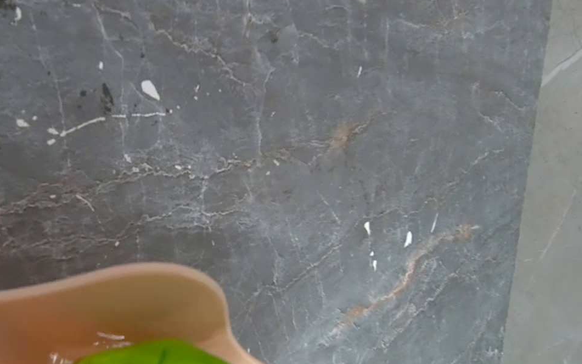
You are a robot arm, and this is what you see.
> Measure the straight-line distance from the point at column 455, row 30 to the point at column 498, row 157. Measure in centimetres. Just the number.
11.9
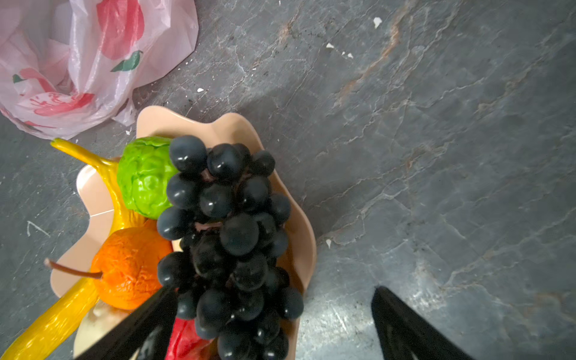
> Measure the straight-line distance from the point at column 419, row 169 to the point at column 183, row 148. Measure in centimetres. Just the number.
18.4
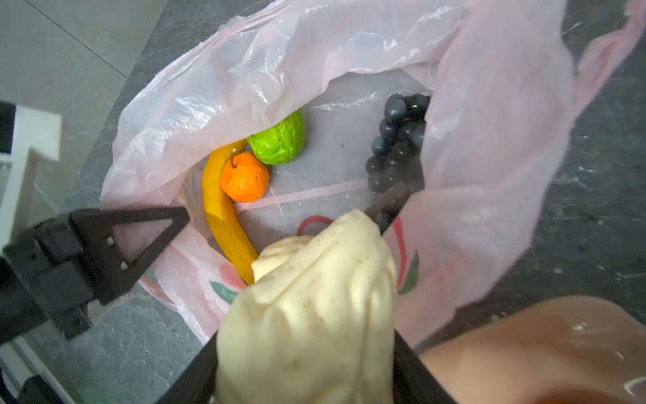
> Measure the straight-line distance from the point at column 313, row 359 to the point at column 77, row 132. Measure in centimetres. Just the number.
62.2
